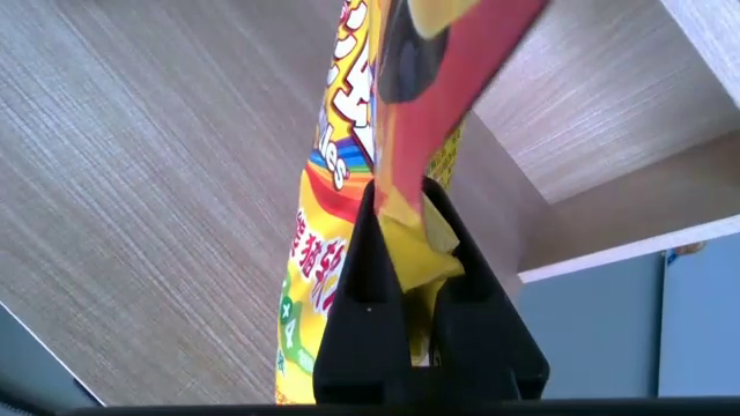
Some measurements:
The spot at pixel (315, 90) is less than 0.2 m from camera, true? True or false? false
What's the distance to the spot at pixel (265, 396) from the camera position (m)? approximately 0.256 m
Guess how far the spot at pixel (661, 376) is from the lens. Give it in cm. approximately 178.0 cm
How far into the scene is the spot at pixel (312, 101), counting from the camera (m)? approximately 0.363 m
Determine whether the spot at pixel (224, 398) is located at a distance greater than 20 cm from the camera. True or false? true
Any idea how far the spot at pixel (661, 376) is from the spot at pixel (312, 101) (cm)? approximately 221.6 cm
